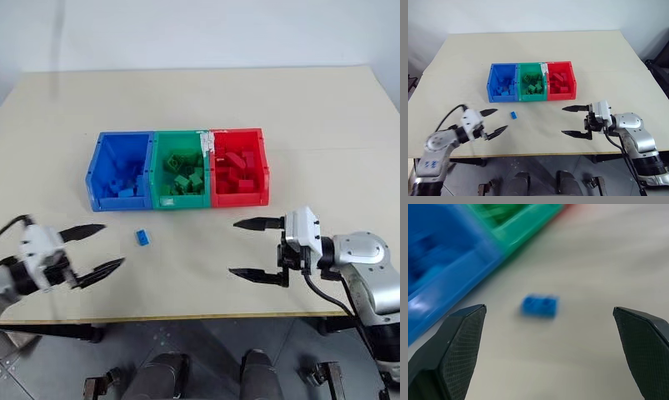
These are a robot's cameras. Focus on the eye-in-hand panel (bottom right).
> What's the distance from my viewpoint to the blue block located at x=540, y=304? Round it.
~0.18 m.
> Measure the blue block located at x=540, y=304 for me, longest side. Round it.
~0.03 m.
